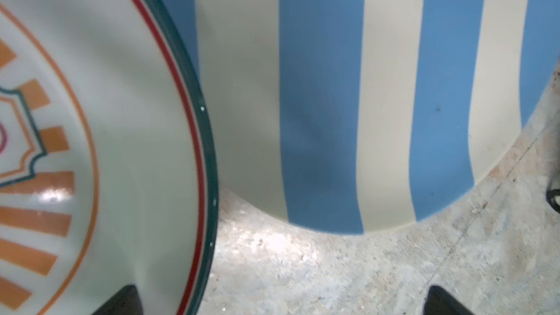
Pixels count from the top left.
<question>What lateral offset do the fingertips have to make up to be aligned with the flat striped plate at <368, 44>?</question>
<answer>3.6 centimetres right.</answer>
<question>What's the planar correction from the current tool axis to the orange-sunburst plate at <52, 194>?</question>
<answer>6.8 centimetres left; 3.3 centimetres up.</answer>
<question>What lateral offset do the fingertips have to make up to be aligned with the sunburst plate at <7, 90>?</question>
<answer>7.4 centimetres left.</answer>
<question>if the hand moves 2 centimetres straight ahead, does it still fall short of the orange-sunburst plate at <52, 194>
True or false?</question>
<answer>False.</answer>
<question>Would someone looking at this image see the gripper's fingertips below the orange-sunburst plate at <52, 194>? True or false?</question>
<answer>True.</answer>
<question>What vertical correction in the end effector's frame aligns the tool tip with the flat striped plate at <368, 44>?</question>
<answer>6.4 centimetres up.</answer>
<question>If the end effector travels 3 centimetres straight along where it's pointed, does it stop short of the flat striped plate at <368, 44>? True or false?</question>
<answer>True.</answer>
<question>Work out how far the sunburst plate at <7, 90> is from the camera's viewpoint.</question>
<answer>Around 7.9 centimetres.</answer>
